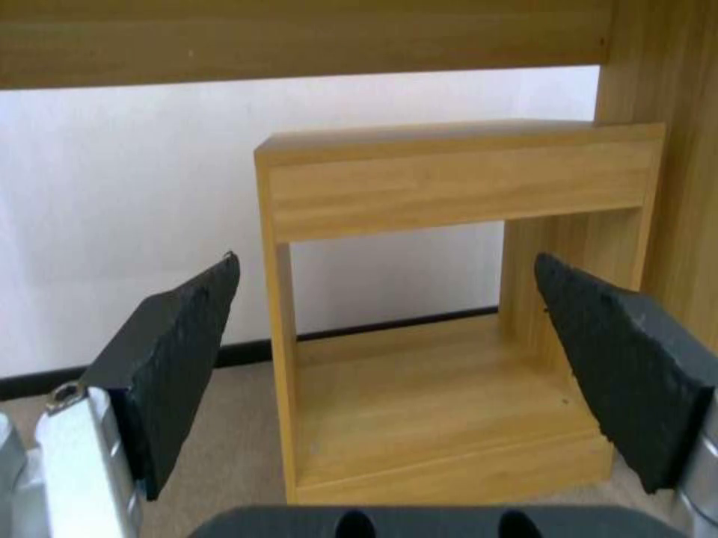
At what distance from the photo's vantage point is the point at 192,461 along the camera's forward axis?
76.2cm

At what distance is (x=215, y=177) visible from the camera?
93.0 cm

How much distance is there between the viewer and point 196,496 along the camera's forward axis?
690 mm

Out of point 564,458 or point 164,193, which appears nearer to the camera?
point 564,458

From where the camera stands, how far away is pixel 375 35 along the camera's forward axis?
0.609 meters

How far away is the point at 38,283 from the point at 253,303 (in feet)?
1.758

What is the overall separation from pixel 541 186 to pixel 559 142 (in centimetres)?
5.1

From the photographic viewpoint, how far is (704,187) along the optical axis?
0.536 meters

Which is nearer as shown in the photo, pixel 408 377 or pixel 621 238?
pixel 621 238

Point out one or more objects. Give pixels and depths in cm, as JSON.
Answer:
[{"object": "small shelf", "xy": [449, 178], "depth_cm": 49.1}]

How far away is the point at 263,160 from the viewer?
0.447 meters

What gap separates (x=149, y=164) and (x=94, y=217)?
17.5cm

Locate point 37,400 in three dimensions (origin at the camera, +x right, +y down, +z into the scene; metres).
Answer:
(-0.857, 0.269, 0.951)

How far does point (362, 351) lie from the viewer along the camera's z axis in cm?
87.1

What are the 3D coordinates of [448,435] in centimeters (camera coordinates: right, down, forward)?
(15.8, 22.6, 64.2)

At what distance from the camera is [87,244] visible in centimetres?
91.8

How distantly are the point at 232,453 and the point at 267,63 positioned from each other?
59.6cm

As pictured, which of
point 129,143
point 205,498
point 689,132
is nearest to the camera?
point 689,132
